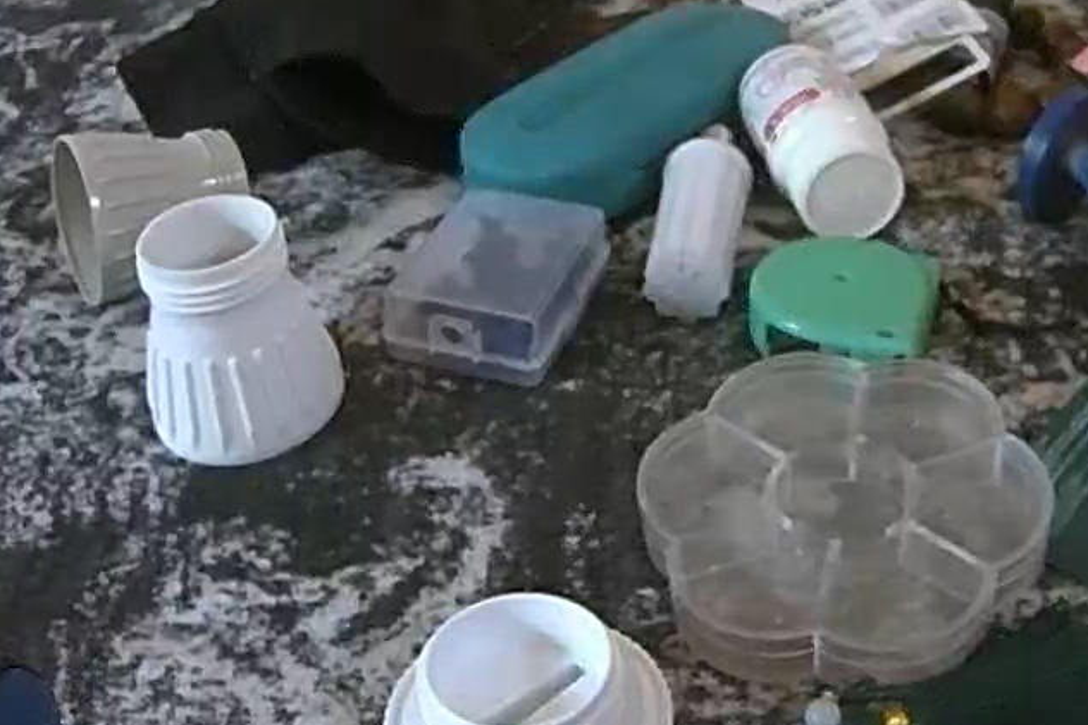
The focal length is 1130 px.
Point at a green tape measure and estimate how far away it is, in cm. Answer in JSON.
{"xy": [842, 302], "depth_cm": 33.5}
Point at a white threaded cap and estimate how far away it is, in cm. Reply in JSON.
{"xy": [529, 715], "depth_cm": 23.0}
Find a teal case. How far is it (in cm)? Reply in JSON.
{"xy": [624, 104], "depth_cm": 41.5}
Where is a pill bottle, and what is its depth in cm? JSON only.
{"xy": [822, 138], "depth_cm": 38.3}
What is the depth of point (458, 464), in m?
0.325
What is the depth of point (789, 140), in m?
0.391
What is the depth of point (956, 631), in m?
0.244
